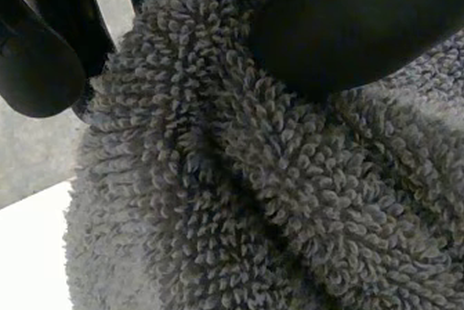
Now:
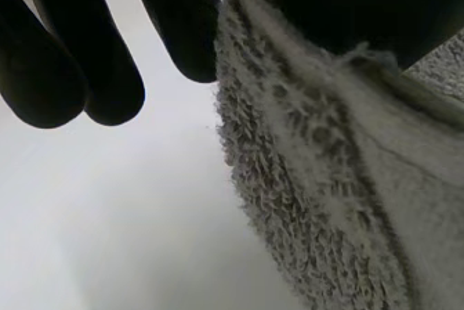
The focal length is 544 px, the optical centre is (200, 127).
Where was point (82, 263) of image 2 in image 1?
out of view
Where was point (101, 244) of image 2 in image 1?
out of view
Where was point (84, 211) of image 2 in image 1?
out of view
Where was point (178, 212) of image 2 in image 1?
out of view
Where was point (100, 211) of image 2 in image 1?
out of view
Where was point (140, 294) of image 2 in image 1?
out of view
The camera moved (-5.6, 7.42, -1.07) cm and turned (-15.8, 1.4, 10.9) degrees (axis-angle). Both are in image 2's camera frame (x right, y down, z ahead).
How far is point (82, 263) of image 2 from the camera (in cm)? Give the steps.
Same point in image 1: out of view, so can't triangulate
Depth by eye ≈ 28.6 cm
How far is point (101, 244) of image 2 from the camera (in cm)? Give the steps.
Same point in image 1: out of view, so can't triangulate
Depth by eye ≈ 29.0 cm
